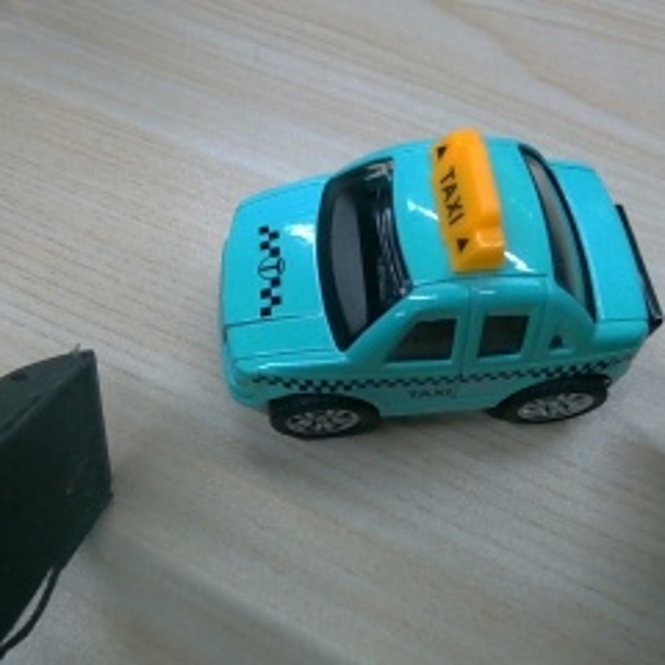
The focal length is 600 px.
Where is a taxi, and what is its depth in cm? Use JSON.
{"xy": [436, 292], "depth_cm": 7.6}
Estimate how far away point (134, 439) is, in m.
0.101
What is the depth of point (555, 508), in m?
0.095
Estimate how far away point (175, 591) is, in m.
0.090
